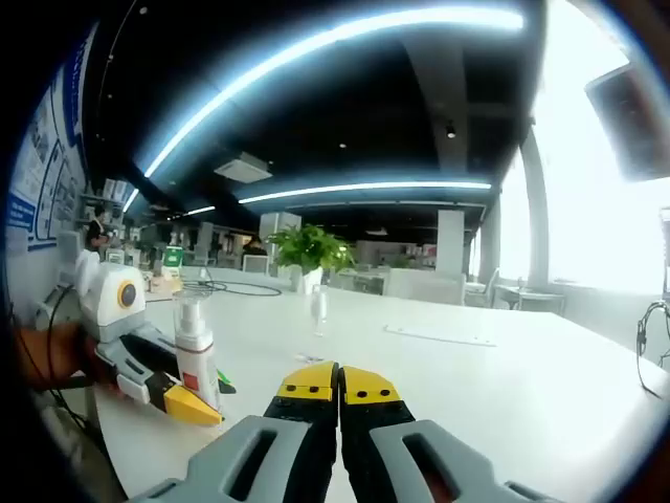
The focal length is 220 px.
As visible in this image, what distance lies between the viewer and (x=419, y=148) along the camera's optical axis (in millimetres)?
2798

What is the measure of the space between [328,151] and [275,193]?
1.884 metres

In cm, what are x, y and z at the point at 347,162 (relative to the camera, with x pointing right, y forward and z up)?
(5.1, 344.2, 158.9)

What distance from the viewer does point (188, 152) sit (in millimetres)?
2891

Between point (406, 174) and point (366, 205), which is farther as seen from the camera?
point (366, 205)

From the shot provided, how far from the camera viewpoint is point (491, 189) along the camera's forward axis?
3.499 metres

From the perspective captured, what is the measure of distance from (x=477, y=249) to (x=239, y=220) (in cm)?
577.0

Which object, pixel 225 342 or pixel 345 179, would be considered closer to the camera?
pixel 225 342

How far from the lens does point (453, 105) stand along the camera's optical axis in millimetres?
1781

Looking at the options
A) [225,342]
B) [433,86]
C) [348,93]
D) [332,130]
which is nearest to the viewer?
[225,342]

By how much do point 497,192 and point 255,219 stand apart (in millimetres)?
5365

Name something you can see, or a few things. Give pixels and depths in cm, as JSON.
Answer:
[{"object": "potted plant", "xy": [309, 249], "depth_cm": 91.7}, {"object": "bottle", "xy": [194, 351], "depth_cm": 12.4}]

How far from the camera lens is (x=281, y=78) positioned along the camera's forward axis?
1703 mm

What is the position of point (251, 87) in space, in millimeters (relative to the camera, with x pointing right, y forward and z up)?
(-1039, 1792, 1935)

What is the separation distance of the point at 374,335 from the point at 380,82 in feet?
7.758

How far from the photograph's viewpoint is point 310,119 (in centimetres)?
243.7

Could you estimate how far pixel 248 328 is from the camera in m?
0.428

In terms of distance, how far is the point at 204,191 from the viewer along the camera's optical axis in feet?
14.253
